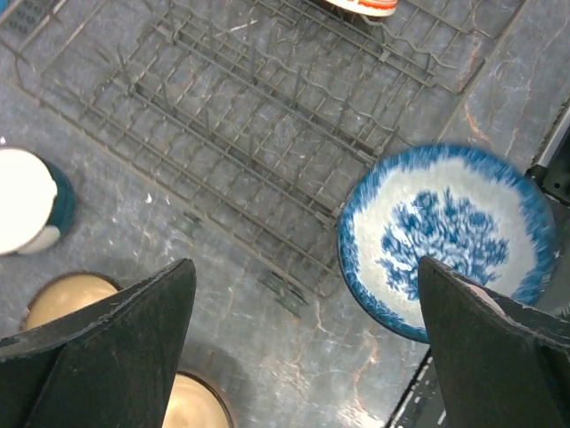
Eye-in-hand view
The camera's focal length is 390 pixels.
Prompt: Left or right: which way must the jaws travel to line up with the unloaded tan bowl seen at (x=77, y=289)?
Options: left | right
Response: left

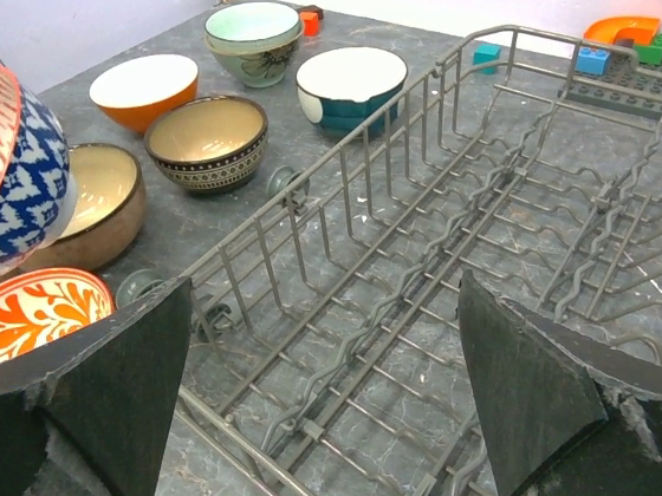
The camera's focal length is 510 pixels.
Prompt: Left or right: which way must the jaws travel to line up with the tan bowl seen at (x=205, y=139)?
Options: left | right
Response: left

